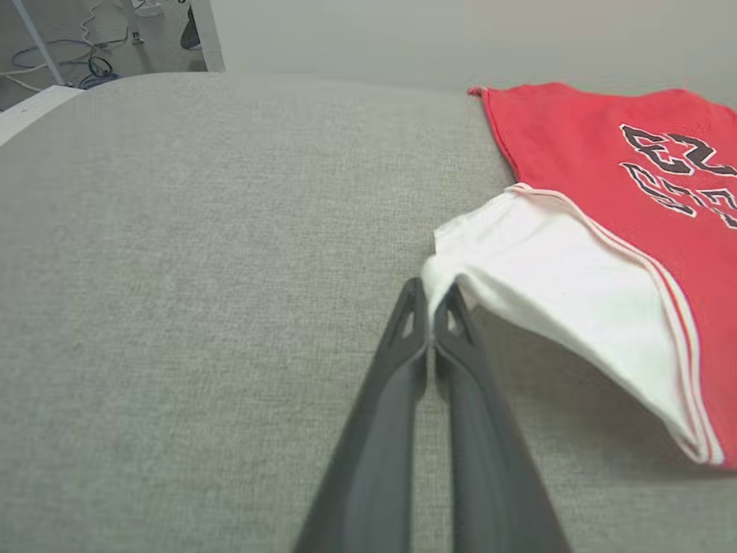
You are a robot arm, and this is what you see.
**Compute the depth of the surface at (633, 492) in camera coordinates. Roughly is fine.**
135 millimetres.

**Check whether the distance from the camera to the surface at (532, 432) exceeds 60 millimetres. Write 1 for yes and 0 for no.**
1

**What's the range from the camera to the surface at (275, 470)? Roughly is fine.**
145 millimetres.

